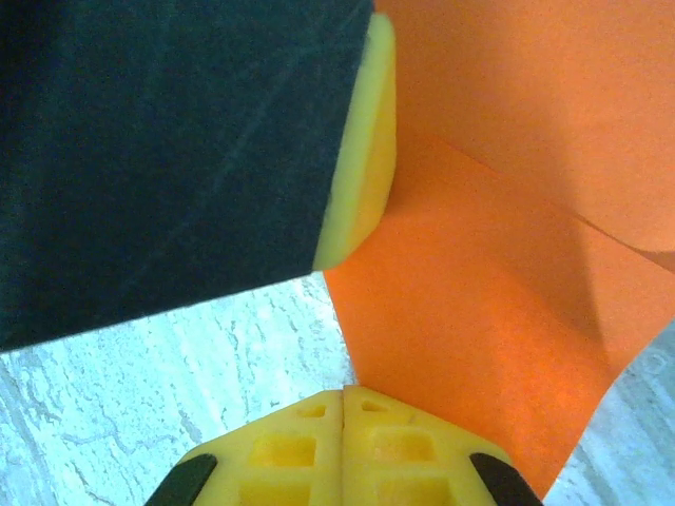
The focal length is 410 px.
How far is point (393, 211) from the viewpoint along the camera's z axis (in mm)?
89

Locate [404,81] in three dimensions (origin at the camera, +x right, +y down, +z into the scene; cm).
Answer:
(1.4, -3.6, 8.6)

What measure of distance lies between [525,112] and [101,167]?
72 millimetres

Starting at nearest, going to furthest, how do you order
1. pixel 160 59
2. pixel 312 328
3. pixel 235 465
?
pixel 160 59, pixel 235 465, pixel 312 328

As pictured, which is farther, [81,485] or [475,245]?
[81,485]

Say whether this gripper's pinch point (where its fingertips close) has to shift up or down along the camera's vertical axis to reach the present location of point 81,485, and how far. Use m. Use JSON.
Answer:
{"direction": "down", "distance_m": 0.048}

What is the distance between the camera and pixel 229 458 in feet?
0.207

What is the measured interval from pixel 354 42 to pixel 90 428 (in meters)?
0.152

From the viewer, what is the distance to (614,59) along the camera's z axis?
7.1 centimetres

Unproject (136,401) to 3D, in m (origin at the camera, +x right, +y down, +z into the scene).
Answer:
(-0.064, 0.047, 0.130)

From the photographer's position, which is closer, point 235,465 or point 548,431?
point 235,465

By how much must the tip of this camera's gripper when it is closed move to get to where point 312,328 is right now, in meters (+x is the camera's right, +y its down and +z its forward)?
(-0.008, -0.017, 0.008)

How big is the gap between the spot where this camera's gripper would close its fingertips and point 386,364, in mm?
14

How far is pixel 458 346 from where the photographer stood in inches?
3.40

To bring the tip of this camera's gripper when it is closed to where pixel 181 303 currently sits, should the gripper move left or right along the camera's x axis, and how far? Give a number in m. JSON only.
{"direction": "left", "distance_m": 0.018}

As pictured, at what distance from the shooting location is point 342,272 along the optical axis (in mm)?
96

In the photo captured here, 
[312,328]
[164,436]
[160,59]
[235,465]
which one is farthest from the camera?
[164,436]

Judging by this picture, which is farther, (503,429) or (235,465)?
(503,429)

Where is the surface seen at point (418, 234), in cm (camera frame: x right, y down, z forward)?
(1.7, -0.4, 8.8)

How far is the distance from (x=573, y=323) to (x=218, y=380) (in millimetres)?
90

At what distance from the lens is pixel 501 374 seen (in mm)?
83

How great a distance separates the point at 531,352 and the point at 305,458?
0.047 m

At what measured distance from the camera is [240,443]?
0.067m

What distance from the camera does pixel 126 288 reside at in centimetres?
4.0

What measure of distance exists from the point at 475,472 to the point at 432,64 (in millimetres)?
74

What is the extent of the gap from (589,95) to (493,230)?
0.029 m

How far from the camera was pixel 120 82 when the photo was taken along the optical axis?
1.45 inches
